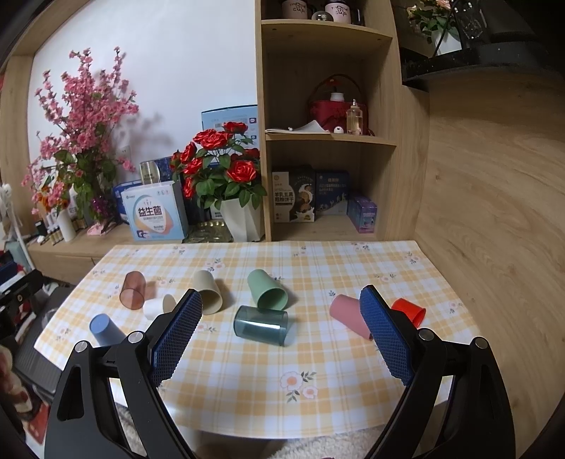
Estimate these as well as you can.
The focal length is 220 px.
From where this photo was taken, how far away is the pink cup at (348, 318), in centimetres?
39.8
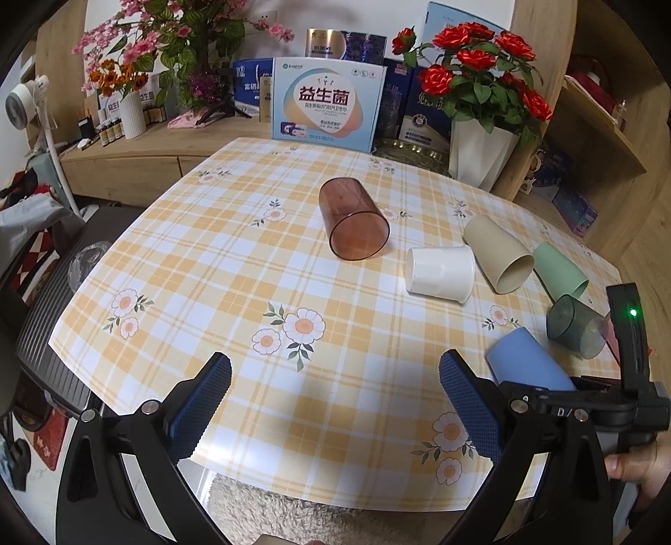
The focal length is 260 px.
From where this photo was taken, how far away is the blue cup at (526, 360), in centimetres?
18.2
